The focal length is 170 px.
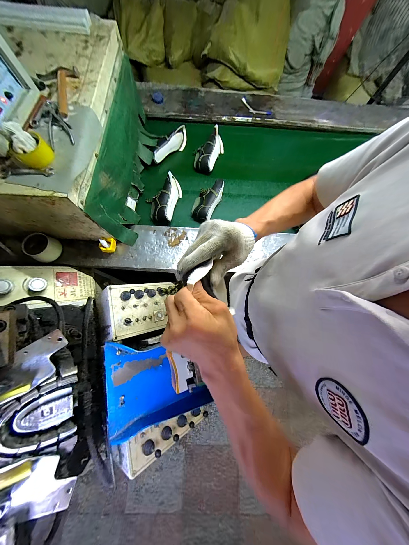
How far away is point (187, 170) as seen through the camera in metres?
1.05

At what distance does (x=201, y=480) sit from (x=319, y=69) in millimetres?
3520

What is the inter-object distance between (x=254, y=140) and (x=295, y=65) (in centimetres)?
108.3

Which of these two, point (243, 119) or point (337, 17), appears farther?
point (337, 17)

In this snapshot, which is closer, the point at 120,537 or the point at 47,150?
the point at 47,150

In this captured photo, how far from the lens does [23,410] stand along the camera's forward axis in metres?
0.38

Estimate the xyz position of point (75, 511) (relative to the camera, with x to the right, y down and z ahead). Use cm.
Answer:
(-80.4, 149.4, 108.2)

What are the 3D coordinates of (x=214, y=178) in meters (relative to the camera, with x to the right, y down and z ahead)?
(0.056, -0.550, 1.016)

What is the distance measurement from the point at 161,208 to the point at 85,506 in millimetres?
1924

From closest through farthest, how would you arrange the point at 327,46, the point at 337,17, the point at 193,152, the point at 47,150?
the point at 47,150, the point at 193,152, the point at 337,17, the point at 327,46

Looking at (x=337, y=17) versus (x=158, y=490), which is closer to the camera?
(x=158, y=490)

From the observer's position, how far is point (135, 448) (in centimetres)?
60.7

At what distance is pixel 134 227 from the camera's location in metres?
0.88

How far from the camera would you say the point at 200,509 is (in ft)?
3.86

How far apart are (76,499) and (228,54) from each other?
3302mm

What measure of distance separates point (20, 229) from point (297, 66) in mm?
2404

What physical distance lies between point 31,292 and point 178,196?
811 mm

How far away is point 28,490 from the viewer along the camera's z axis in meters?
0.32

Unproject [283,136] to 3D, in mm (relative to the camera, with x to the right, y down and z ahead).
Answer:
(522, -894, 1136)

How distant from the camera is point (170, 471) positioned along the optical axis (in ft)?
4.01

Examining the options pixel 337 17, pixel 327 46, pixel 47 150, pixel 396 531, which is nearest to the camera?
pixel 396 531

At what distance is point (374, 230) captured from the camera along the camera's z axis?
0.18m

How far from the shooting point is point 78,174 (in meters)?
0.58
